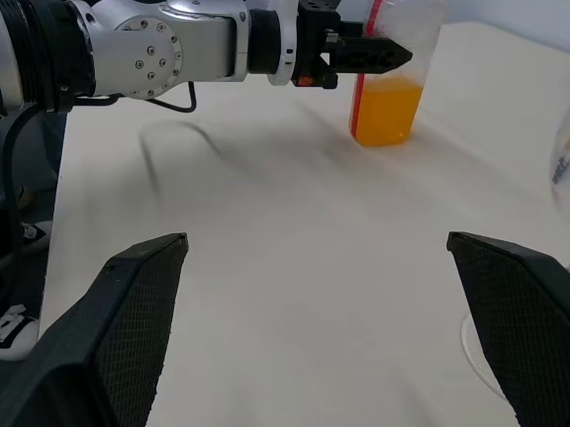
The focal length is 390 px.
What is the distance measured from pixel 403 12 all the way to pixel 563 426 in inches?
13.17

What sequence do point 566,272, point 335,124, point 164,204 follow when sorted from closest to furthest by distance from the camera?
point 566,272
point 164,204
point 335,124

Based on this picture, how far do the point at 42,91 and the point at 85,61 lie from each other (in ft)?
0.111

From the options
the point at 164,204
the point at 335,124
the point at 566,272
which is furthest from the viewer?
the point at 335,124

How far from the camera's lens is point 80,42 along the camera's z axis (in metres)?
0.246

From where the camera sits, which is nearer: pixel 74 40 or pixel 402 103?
pixel 74 40

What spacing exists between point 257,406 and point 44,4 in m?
0.269

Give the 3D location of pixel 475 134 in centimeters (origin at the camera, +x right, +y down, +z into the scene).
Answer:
(20.7, -8.6, 42.5)

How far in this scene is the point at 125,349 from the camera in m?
0.065

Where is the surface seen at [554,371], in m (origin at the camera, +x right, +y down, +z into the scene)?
(0.045, 0.027, 0.066)

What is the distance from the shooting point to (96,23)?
251 millimetres

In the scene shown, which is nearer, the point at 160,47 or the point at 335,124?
the point at 160,47

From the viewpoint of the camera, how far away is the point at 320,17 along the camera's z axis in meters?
0.296

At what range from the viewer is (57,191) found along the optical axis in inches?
12.91

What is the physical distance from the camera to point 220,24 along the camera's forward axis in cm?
28.3

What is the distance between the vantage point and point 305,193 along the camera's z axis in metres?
0.332

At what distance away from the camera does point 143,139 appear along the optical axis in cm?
39.4

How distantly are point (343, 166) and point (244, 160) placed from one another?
3.66 inches

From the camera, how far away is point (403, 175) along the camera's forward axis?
357mm

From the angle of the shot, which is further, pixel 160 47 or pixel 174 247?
pixel 160 47

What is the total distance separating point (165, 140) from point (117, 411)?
1.179ft

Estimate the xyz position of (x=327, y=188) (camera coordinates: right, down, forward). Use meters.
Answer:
(0.036, -0.022, 0.338)

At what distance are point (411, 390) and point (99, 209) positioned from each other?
0.847ft
